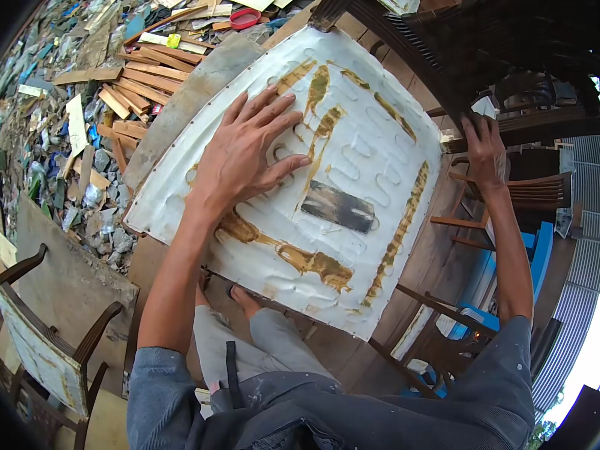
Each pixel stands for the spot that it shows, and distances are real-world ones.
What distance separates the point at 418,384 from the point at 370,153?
1166mm

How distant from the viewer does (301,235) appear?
0.326 meters

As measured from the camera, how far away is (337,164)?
0.328 meters

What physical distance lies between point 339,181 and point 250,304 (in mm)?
725

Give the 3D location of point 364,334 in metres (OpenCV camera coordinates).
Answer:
(0.127, 0.221, 0.416)

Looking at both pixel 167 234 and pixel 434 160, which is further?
pixel 434 160

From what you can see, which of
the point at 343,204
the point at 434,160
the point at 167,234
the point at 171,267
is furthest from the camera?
the point at 434,160

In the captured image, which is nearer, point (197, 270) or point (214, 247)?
point (197, 270)

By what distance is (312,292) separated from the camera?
356 millimetres

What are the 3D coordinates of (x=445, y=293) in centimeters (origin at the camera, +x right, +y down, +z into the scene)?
(141.4, 68.4, 188.3)

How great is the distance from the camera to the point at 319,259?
1.128 feet

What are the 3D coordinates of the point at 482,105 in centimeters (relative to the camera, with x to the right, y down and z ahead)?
(127.1, -84.7, 107.8)

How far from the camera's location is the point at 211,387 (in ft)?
1.401

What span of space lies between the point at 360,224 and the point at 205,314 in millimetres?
561

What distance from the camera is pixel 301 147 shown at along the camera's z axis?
308mm

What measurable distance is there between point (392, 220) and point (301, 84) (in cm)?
26.9

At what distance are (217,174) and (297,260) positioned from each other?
0.547 ft

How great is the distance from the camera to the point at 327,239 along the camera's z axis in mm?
338

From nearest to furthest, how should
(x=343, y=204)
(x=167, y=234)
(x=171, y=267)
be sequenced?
(x=171, y=267), (x=167, y=234), (x=343, y=204)

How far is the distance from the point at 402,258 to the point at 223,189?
0.340 m

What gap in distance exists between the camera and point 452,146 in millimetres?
405

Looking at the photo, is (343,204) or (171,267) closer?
(171,267)

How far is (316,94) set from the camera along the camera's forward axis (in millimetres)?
303
